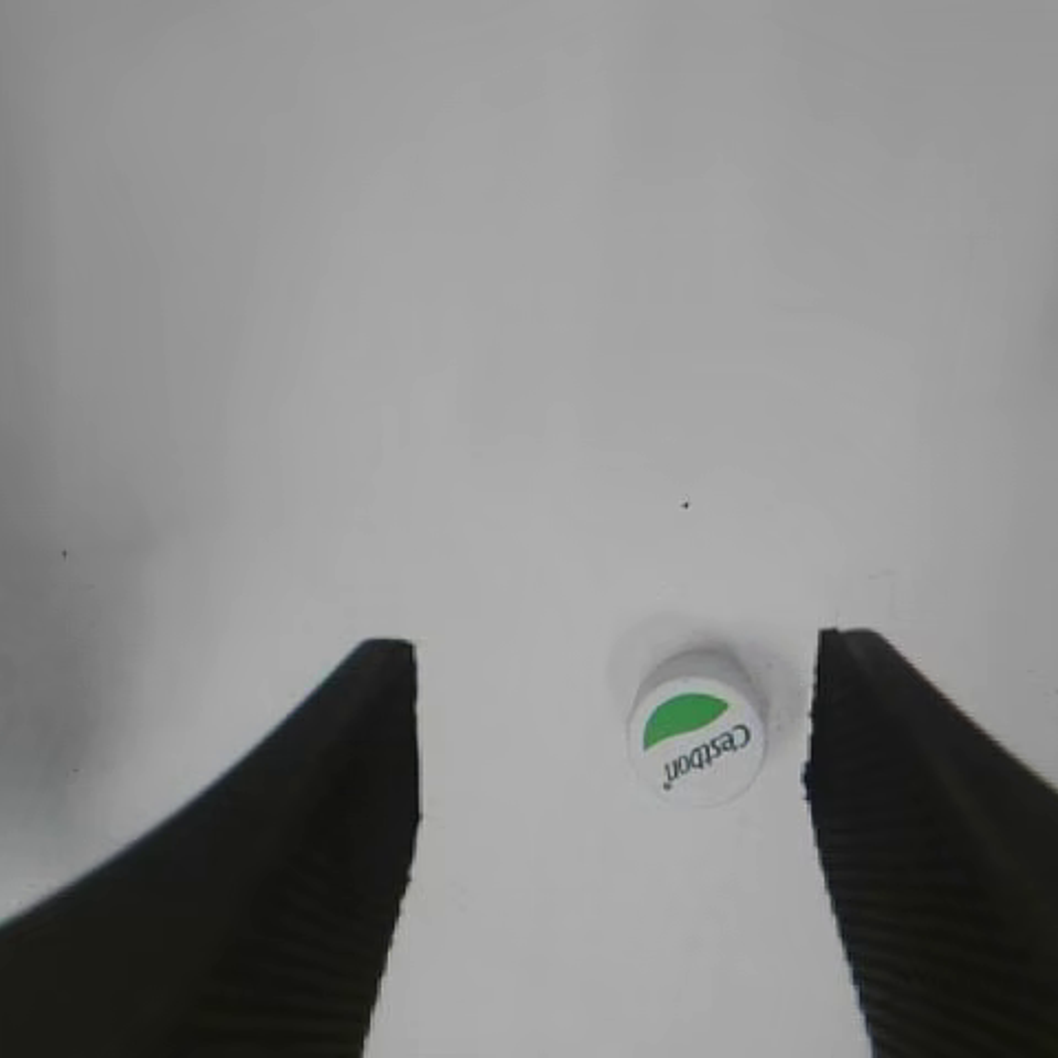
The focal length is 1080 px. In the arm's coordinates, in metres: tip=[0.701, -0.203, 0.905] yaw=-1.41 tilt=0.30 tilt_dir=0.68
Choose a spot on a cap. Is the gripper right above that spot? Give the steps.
Cap: at (699, 737)
Going straight down, the gripper lands at: (691, 510)
Error right in the image ≈ 0.003 m
Error up in the image ≈ -0.048 m
Image right, in the arm's axes = (cos(yaw), sin(yaw)) = (cos(-1.41), sin(-1.41)) = (0.160, -0.987)
Image up, in the arm's axes = (-sin(yaw), cos(yaw)) = (0.987, 0.160)
Move = error right · image right + error up · image up = 0.003 · (0.160, -0.987) + (-0.048) · (0.987, 0.160) = (-0.047, -0.011) m
Goal = tip + move = (0.701, -0.203) + (-0.047, -0.011) = (0.654, -0.214) m
Length of the move = √((-0.047)² + (-0.011)²) = 0.048 m
Lined up (within 0.02 m)? 0.048 ≥ 0.02, so no
